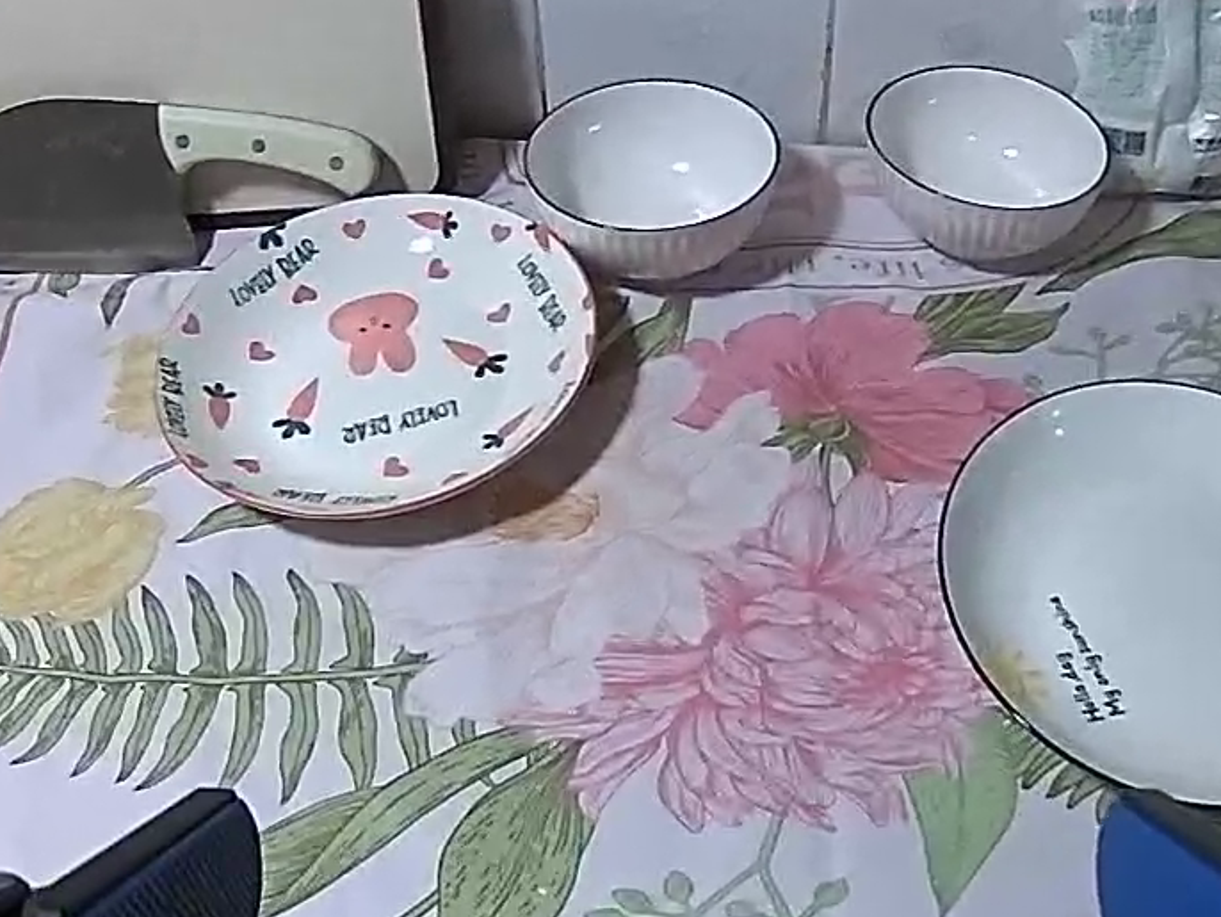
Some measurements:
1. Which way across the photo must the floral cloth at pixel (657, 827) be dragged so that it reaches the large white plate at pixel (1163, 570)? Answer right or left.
Right
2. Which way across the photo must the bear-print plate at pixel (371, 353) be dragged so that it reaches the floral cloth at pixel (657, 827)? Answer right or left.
Right
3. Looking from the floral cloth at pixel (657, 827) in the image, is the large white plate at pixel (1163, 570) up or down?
Up
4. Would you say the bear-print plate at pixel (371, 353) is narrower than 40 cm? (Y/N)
Y
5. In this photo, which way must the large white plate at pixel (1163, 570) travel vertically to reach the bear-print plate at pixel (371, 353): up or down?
Up
